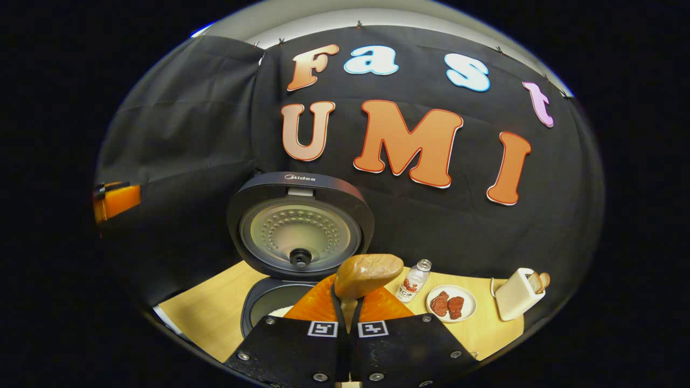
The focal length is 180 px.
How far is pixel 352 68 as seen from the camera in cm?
53.4

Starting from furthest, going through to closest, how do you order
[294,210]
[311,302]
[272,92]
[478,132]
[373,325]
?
1. [272,92]
2. [478,132]
3. [294,210]
4. [311,302]
5. [373,325]

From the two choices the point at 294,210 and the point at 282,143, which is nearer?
the point at 294,210

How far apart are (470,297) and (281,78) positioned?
1.408 meters

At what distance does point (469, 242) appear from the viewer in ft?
1.770

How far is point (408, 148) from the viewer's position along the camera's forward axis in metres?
0.559

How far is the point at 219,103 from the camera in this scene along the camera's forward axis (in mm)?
552

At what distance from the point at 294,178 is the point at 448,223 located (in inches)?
23.39

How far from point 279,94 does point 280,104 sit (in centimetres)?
7.9

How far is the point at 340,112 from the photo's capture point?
0.618 m

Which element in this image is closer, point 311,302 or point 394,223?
point 311,302

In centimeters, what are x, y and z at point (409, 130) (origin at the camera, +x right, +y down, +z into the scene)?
(22.2, -26.9, 53.8)

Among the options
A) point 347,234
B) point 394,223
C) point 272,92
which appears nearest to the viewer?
point 347,234

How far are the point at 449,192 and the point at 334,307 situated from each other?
59.8cm

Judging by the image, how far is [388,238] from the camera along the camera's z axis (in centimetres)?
68.8

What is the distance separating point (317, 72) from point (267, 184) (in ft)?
2.484

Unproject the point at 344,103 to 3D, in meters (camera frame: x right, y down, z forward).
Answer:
(-0.009, -0.433, 0.599)

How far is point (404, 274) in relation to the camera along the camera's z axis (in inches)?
22.94

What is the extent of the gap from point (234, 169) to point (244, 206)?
74.8 centimetres

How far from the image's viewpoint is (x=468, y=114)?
42.7 centimetres

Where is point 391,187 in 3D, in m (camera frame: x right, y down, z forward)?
(0.169, -0.046, 0.629)

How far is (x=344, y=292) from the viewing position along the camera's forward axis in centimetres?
9.3

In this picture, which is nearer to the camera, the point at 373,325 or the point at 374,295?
the point at 373,325
